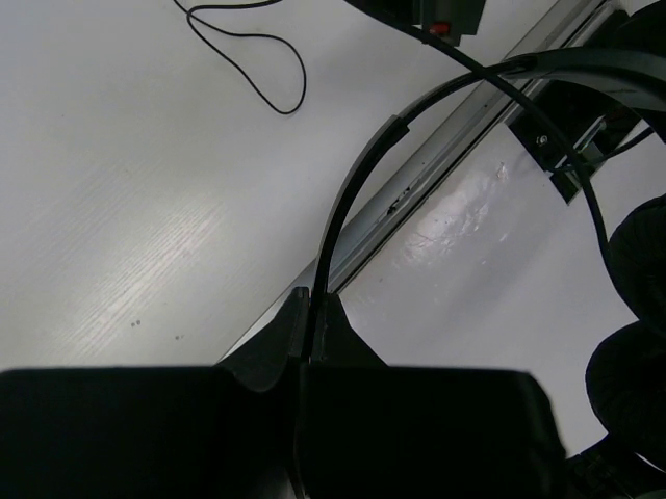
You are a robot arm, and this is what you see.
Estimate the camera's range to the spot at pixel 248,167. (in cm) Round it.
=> 40 cm or so.
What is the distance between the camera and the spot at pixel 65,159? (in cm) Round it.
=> That's 37 cm.
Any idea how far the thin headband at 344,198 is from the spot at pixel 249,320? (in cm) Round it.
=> Around 31 cm.
